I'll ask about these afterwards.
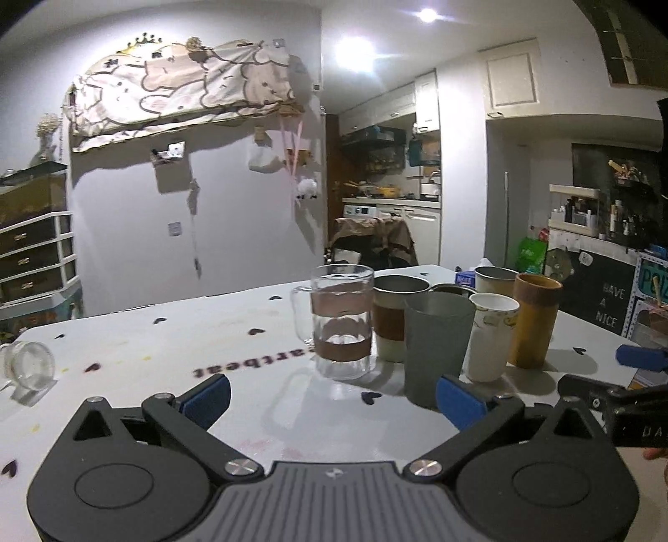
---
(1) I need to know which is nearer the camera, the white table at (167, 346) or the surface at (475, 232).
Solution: white table at (167, 346)
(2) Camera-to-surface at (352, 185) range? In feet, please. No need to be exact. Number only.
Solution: 11
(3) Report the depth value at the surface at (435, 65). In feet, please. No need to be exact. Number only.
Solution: 6
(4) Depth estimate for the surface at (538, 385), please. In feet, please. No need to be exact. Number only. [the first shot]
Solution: 1
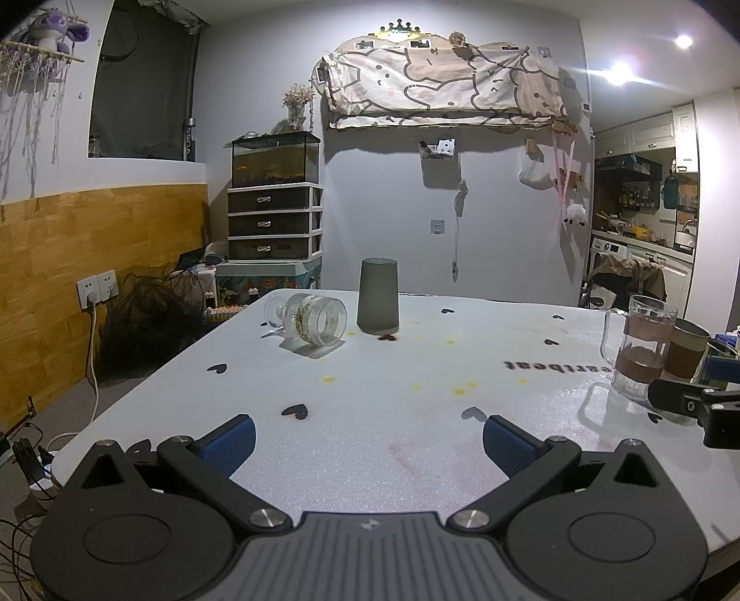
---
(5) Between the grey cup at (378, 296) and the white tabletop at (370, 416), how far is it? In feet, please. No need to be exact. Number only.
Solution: 1
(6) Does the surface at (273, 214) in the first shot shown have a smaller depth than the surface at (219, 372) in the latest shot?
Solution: No.
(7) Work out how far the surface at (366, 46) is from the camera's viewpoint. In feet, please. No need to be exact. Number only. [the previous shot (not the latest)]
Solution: 5
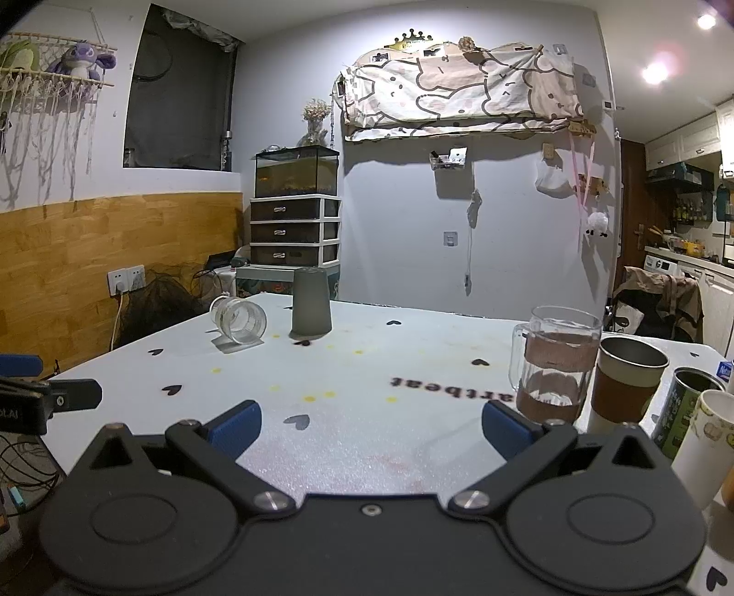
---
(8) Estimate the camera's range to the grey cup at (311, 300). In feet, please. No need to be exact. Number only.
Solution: 2
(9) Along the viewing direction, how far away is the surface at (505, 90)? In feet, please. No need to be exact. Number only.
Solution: 3
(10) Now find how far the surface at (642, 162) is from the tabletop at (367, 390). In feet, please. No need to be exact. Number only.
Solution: 12
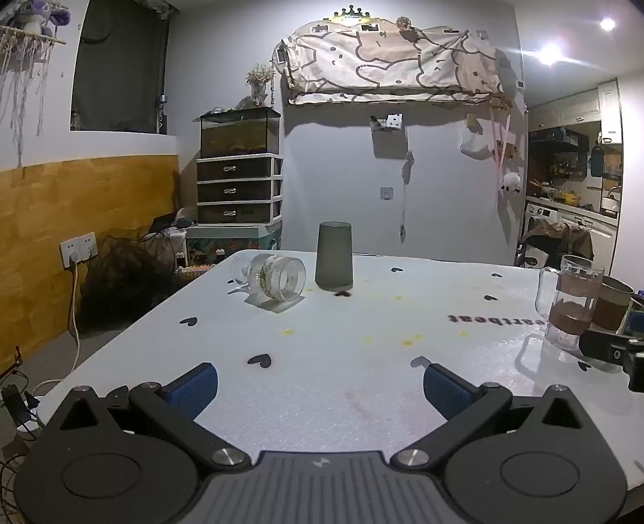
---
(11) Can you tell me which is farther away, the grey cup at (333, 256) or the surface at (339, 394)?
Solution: grey cup at (333, 256)
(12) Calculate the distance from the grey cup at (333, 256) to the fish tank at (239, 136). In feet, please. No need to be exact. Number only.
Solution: 3
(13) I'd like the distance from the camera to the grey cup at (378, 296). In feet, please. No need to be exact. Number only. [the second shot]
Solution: 2
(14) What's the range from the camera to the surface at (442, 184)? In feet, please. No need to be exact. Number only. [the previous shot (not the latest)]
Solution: 4
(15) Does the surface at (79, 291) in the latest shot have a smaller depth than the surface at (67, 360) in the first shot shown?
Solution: No.
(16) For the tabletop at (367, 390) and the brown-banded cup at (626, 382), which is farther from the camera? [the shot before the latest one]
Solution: tabletop
